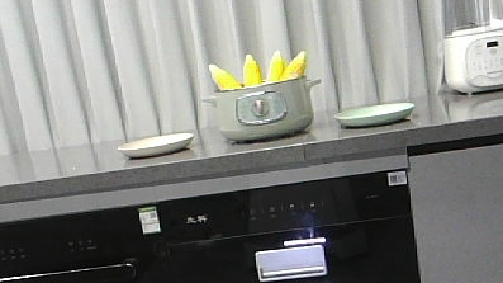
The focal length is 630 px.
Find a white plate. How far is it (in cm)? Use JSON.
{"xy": [138, 150], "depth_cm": 157.5}
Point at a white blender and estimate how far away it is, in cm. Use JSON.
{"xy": [482, 33], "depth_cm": 174.8}
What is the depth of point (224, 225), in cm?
146.3
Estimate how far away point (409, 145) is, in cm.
140.8
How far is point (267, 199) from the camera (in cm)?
143.4
